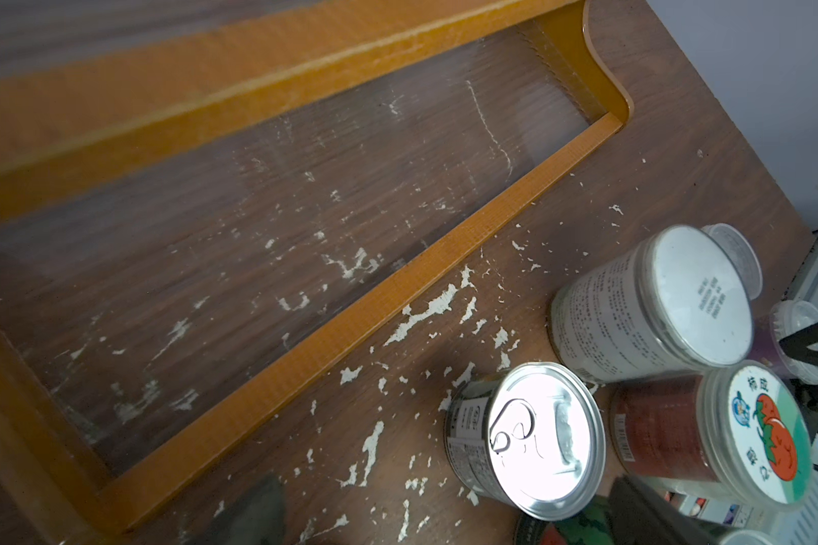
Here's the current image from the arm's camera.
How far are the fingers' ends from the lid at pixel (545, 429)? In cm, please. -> Estimated at 10.6 centimetres.
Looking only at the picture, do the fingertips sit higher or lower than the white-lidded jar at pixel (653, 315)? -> In the picture, the fingertips appear lower than the white-lidded jar at pixel (653, 315).
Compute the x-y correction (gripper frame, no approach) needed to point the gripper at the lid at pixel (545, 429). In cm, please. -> The gripper should go 5.5 centimetres right and 5.4 centimetres down.
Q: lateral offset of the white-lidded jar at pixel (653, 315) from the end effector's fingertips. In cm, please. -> Looks like 12.1 centimetres right.
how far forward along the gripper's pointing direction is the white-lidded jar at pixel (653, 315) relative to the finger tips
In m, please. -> Roughly 0.109 metres.
